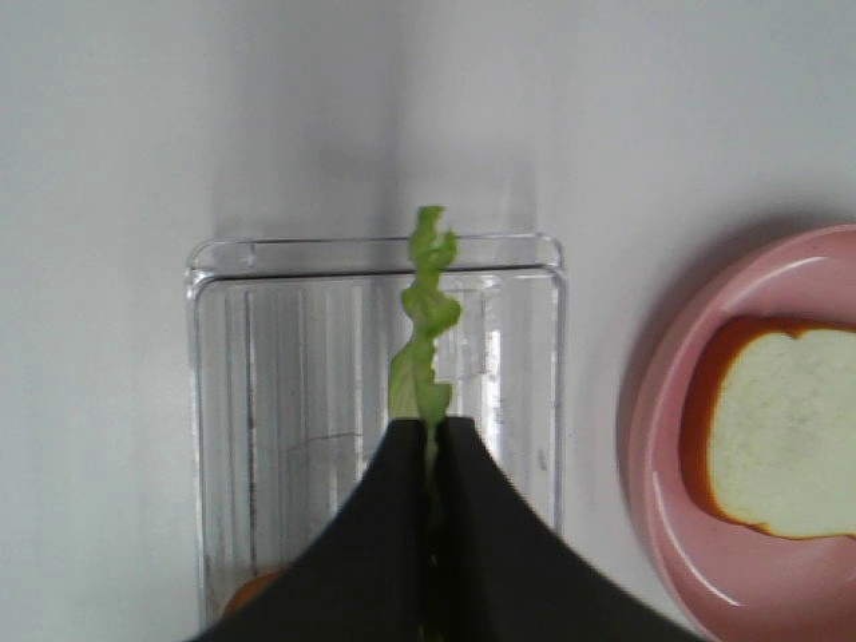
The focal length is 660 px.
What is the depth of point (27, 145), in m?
0.242
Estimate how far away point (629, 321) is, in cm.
30.9
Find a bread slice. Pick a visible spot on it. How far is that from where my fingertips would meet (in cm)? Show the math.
Where the fingertips would meet: pixel (425, 465), depth ≈ 12.1 cm
Bread slice: pixel (768, 431), depth ≈ 30.5 cm
Forward = object depth - fingertip depth = 30.5 - 12.1 = 18.4 cm
Right of the fingertips ≈ 15.7 cm
Down from the fingertips ≈ 3.2 cm
Total distance = sqrt(forward^2 + right^2 + down^2) = sqrt(18.4^2 + 15.7^2 + 3.2^2) = 24.4 cm
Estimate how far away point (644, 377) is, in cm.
30.0
